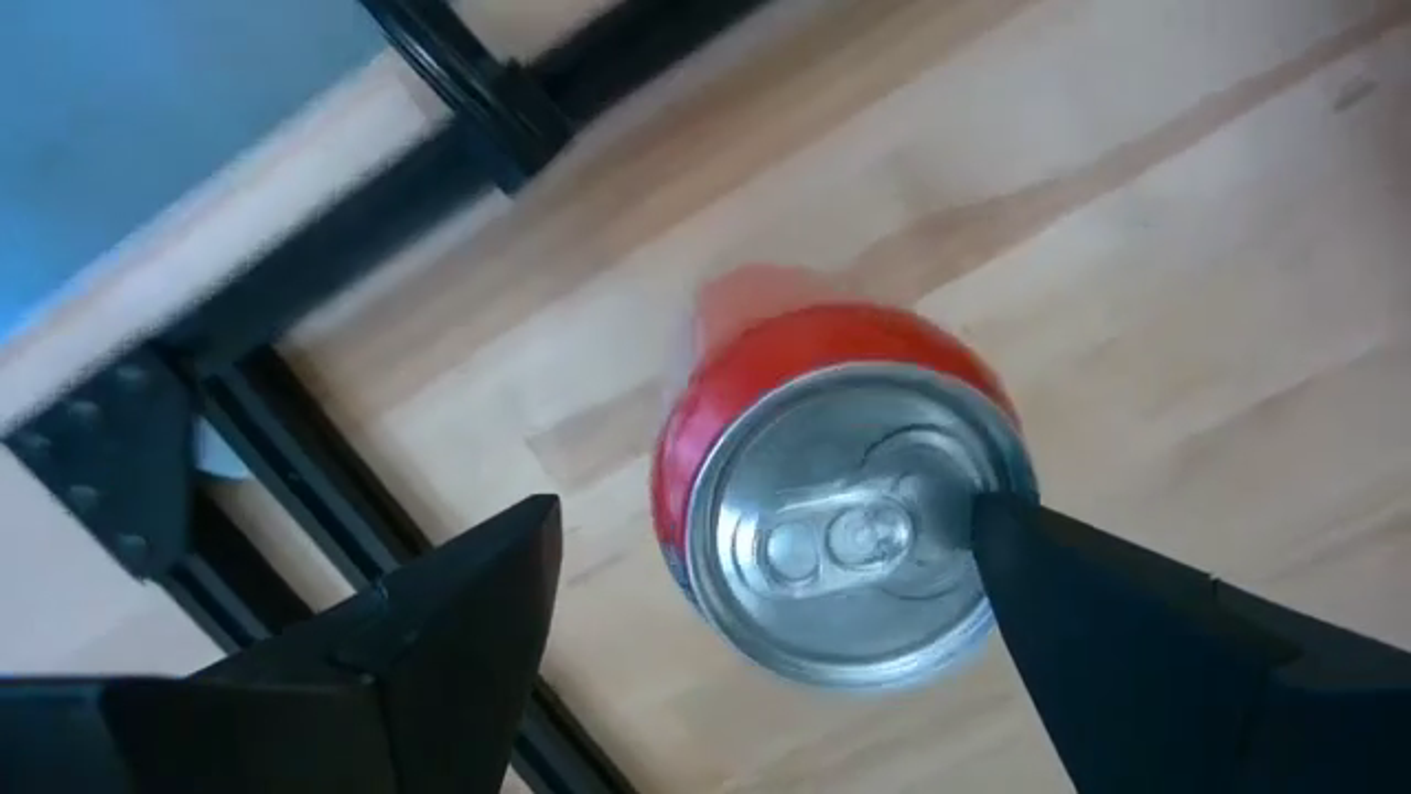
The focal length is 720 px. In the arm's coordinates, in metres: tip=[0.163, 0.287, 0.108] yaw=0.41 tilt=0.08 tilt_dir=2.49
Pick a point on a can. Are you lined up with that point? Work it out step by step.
Can: pixel (841, 437)
Where the gripper would land: (776, 527)
Gap right in the image: about 0.008 m
Gap up in the image: about 0.016 m
Image right, in the arm's axes = (cos(yaw), sin(yaw)) = (cos(0.41), sin(0.41)) = (0.917, 0.399)
Image up, in the arm's axes = (-sin(yaw), cos(yaw)) = (-0.399, 0.917)
Move = gap right * image right + gap up * image up = 0.008 * (0.917, 0.399) + 0.016 * (-0.399, 0.917) = (0.001, 0.018) m
Target = tip + move = (0.163, 0.287) + (0.001, 0.018) = (0.164, 0.305) m
Length of the move = sqrt(0.001^2 + 0.018^2) = 0.018 m
Lined up (within 0.02 m)? 0.018 < 0.02, so yes
